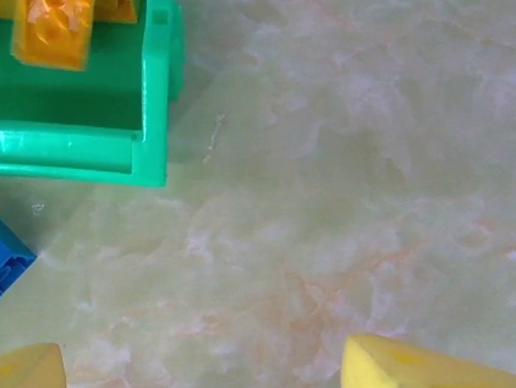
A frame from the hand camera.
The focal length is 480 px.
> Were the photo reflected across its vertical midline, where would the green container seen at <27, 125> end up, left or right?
right
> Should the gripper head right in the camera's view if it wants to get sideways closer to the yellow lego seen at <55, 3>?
no
